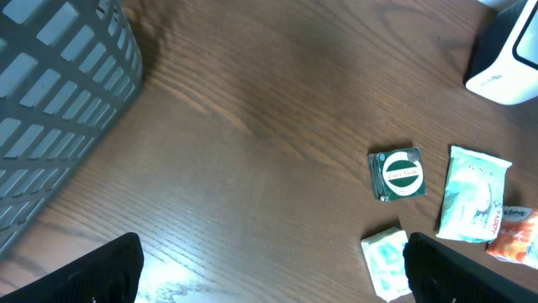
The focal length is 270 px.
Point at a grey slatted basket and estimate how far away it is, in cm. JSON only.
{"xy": [71, 57], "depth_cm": 18.2}
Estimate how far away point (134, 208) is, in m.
0.315
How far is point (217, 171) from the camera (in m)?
0.335
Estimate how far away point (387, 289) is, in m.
0.327
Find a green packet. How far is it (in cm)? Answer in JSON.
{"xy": [397, 172], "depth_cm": 34.4}
